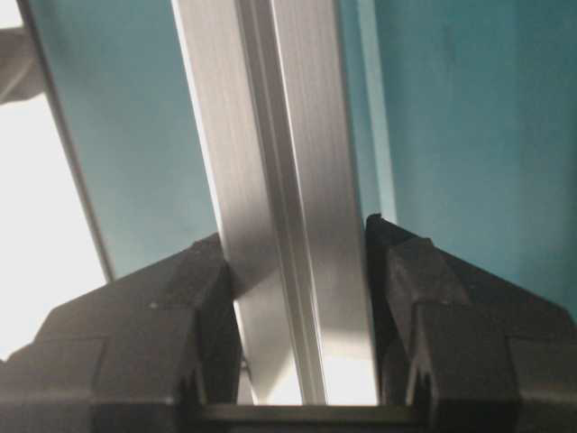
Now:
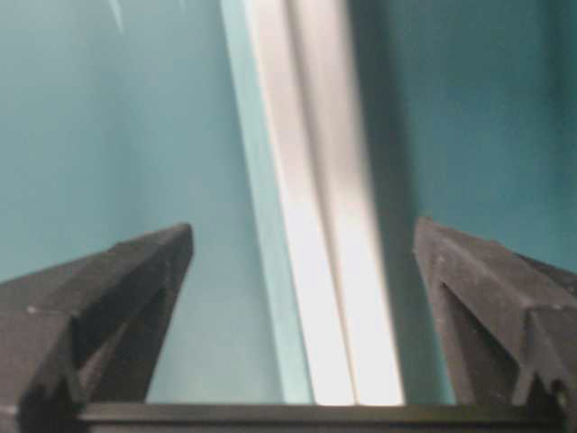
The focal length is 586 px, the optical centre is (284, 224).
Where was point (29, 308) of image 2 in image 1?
on the gripper
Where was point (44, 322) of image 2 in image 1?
on the gripper
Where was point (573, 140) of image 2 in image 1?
out of view
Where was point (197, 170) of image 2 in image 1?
out of view
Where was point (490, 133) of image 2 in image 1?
out of view
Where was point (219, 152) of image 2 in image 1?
out of view
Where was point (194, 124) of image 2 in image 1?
out of view
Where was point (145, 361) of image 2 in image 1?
on the gripper
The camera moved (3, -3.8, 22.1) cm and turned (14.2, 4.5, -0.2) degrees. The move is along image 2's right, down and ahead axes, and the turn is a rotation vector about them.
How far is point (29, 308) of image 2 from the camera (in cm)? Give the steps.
Match in image 1: it moves with the camera, so can't triangulate
Depth by eye ≈ 9.2 cm
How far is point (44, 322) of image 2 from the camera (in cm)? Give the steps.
Match in image 1: it moves with the camera, so can't triangulate
Depth by eye ≈ 8.8 cm
